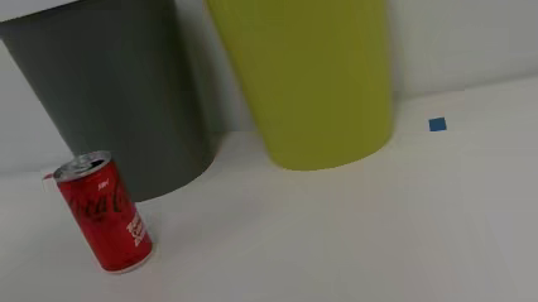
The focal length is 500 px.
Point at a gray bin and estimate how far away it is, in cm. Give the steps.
Position in the image: (119, 86)
Endpoints: (82, 0), (149, 198)
Span in the image = √((149 - 82)² + (198 - 0)²) = 209 px
Physical span ≈ 22.8 cm
Distance = focal length · physical span / span in the image = 500 · 22.8 / 209 = 54.5 cm
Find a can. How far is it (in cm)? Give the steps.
Position in the image: (106, 214)
Endpoints: (74, 159), (137, 264)
Span in the image = √((137 - 74)² + (264 - 159)²) = 122 px
Physical span ≈ 11.1 cm
Distance = focal length · physical span / span in the image = 500 · 11.1 / 122 = 45.5 cm
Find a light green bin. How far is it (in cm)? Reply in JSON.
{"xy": [311, 41], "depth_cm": 47.5}
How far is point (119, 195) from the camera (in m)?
0.438
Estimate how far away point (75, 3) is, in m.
0.458
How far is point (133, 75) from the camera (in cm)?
52.1
